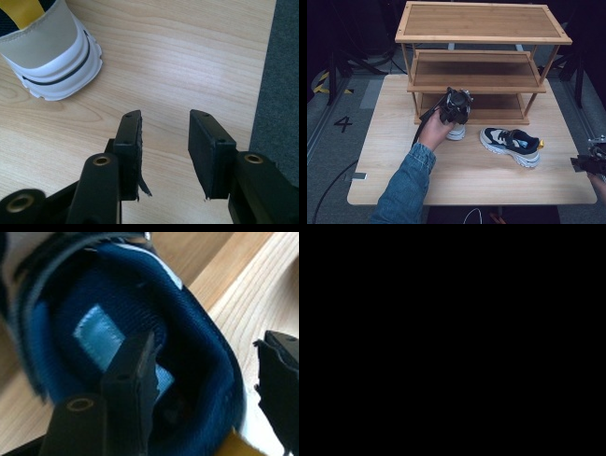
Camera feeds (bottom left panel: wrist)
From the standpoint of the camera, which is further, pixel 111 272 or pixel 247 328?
pixel 247 328

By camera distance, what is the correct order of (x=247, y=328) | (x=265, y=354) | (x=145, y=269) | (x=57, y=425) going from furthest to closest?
(x=247, y=328)
(x=145, y=269)
(x=265, y=354)
(x=57, y=425)

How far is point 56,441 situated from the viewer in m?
0.063

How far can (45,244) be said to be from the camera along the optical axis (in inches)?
5.59

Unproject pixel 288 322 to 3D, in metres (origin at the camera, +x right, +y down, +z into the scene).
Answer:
(0.096, -0.015, 0.195)

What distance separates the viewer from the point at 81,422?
0.069 meters

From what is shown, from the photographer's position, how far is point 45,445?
0.062 metres

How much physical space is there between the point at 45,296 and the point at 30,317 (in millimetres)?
12

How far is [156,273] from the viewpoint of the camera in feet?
0.420

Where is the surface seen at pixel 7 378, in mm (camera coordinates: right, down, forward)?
(-101, 26, 226)

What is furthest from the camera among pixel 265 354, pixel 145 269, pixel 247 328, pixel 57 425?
pixel 247 328

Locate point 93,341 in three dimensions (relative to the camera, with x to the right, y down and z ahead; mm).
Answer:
(-24, -1, 137)

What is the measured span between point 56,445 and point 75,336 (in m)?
0.086

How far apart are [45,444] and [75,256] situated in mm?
102

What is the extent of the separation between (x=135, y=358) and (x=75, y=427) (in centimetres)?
3.0

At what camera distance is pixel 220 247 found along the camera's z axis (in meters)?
0.216

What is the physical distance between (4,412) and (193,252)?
0.177 meters

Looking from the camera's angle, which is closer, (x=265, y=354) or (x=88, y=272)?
(x=265, y=354)

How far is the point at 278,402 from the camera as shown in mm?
92

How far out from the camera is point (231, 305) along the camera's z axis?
0.677 feet

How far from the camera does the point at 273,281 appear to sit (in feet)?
0.669

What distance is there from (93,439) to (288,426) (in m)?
0.058
